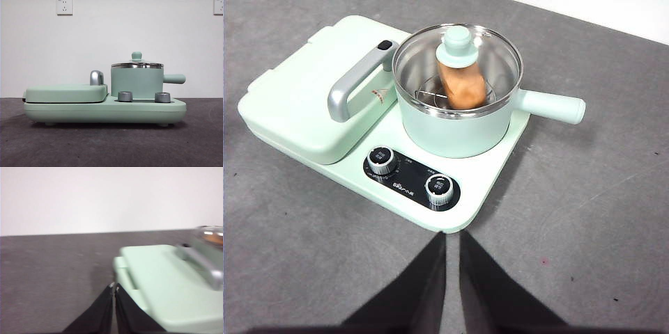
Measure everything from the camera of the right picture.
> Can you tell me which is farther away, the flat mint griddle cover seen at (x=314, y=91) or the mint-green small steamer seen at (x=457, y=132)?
flat mint griddle cover
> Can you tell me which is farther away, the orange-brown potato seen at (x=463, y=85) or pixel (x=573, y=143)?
pixel (x=573, y=143)
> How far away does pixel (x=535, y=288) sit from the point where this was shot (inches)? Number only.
15
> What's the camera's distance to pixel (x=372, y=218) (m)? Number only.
0.43
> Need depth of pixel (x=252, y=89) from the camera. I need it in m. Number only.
0.43
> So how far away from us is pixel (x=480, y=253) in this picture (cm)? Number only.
10
